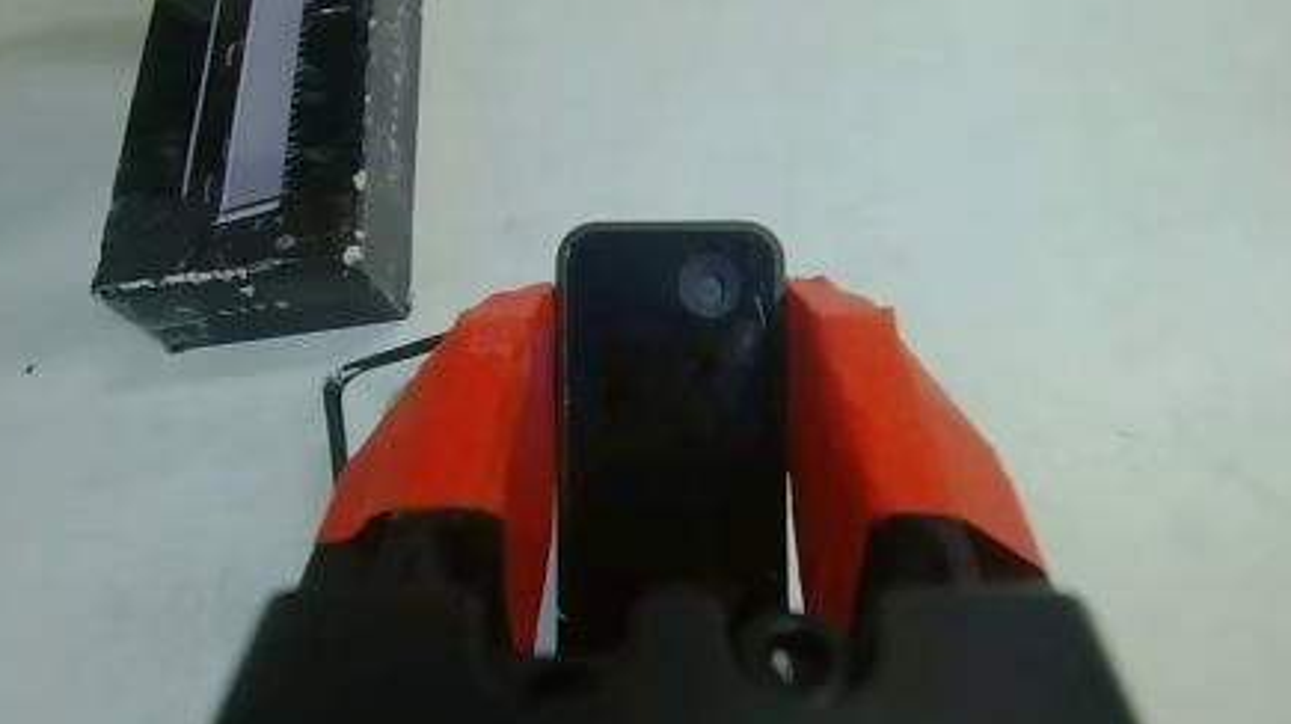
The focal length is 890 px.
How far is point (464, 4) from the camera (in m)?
0.22
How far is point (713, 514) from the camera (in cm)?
10.8
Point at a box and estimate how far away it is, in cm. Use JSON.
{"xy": [268, 152], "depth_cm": 17.7}
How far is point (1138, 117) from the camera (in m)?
0.18
